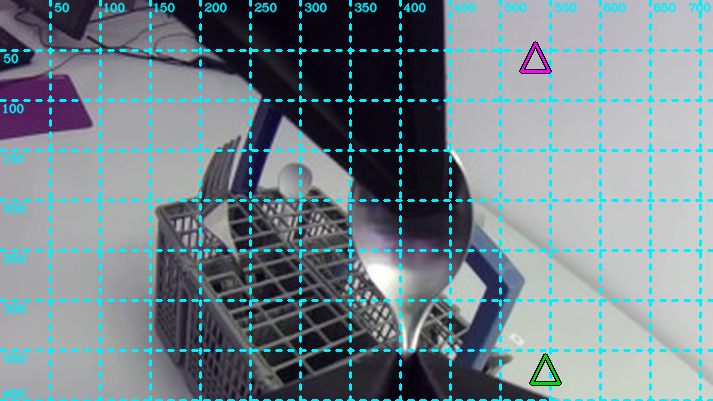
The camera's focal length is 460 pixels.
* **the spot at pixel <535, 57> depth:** 71.0 centimetres
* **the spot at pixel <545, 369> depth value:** 46.2 centimetres
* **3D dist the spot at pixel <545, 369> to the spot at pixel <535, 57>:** 50.9 centimetres
